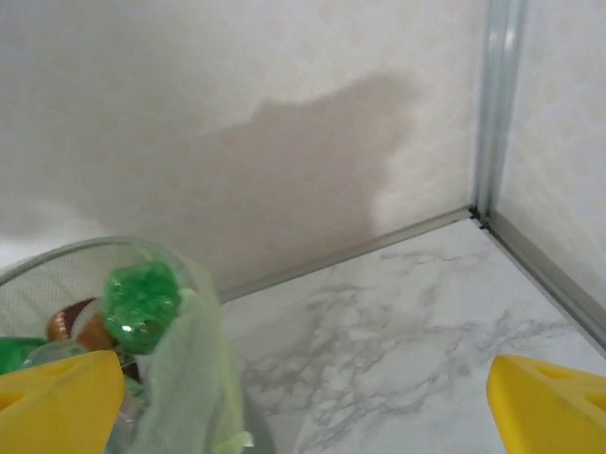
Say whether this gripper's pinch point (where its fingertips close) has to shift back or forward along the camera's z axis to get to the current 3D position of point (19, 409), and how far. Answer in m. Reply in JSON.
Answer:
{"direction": "back", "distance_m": 0.029}

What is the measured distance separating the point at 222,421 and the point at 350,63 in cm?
42.2

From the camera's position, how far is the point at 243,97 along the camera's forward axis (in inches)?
18.27

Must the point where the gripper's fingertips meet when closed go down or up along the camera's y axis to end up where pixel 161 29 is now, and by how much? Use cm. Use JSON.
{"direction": "up", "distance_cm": 25.1}

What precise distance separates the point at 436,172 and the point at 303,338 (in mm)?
347

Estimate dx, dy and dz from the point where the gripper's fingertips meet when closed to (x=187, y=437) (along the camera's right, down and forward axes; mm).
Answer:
(-64, 78, 110)

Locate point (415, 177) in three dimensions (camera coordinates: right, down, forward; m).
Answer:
(0.186, -0.087, 0.616)

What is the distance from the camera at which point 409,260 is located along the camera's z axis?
0.610m

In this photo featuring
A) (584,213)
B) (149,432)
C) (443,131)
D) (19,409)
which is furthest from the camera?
(443,131)

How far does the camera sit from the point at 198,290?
27.3 cm

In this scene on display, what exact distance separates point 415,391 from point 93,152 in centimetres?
49.6

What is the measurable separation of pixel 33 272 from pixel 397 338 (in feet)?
1.422

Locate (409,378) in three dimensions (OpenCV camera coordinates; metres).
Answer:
(0.135, 0.188, 0.469)

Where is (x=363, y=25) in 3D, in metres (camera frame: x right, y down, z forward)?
(0.073, -0.247, 0.446)

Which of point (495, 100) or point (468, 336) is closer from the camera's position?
point (468, 336)

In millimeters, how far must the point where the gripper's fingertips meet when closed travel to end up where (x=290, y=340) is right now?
477

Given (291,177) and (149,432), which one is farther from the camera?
(291,177)

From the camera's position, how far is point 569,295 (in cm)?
50.8

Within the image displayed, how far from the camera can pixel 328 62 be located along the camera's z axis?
464 millimetres

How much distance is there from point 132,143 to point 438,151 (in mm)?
452

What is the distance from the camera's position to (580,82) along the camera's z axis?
412 mm

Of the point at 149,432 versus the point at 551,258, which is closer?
the point at 149,432

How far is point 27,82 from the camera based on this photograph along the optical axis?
0.397m

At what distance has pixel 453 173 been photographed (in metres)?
0.632

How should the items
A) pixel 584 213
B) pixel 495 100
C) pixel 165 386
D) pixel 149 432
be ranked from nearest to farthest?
pixel 149 432
pixel 165 386
pixel 584 213
pixel 495 100

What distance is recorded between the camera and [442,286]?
0.559m

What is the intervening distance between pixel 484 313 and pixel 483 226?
196 mm
